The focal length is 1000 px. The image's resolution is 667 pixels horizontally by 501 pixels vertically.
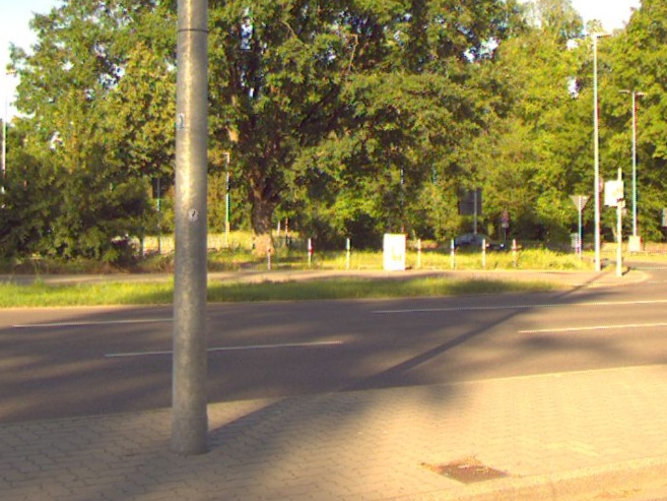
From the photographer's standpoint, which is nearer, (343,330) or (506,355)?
(506,355)

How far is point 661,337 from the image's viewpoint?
12.4 m

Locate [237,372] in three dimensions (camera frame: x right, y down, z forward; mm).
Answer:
(-879, 1042, 8928)

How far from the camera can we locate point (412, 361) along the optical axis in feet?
32.7

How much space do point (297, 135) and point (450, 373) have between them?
39.8m

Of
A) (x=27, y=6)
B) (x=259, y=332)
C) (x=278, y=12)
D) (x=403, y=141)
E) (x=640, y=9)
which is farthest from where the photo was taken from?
(x=640, y=9)

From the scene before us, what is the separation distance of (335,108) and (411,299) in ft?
104

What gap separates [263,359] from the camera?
9727 mm

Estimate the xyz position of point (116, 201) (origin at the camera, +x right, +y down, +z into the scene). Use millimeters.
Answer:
(-6170, -1319, 27775)

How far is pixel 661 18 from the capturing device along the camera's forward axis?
79.6m

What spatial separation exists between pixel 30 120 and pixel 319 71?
1177cm

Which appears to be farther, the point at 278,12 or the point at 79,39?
the point at 79,39

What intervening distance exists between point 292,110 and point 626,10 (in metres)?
42.6

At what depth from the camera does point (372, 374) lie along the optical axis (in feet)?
29.5

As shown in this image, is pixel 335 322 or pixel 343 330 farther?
pixel 335 322

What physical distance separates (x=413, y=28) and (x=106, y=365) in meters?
33.0

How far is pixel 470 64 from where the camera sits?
131 ft

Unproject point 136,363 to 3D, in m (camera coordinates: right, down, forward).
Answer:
(-1.85, 1.00, 9.25)

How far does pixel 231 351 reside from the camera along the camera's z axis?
10380mm

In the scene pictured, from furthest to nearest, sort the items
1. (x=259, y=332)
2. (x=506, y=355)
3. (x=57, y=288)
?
(x=57, y=288)
(x=259, y=332)
(x=506, y=355)

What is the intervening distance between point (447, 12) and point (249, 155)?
10159mm

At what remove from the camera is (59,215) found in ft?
84.0

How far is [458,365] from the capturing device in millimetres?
9636
